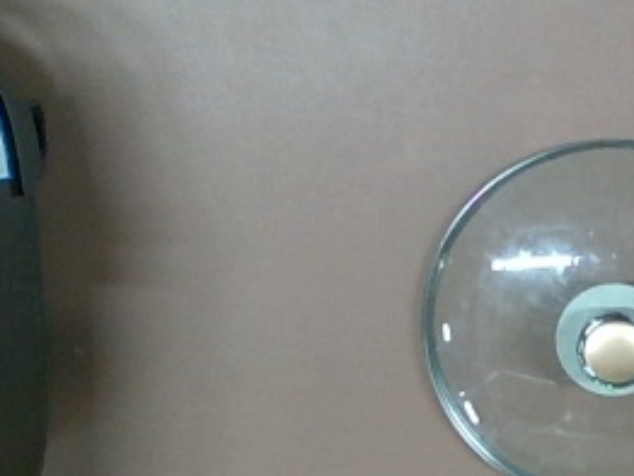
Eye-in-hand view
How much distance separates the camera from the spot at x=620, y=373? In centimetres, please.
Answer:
52.4 cm
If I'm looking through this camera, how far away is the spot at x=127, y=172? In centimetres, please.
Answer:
65.4 cm
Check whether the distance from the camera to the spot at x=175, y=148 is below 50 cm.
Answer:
no
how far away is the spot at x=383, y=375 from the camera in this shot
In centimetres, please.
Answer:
62.8 cm
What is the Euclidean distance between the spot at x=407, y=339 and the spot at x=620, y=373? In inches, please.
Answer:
5.9 in
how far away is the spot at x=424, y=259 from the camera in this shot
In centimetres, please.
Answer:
60.9 cm
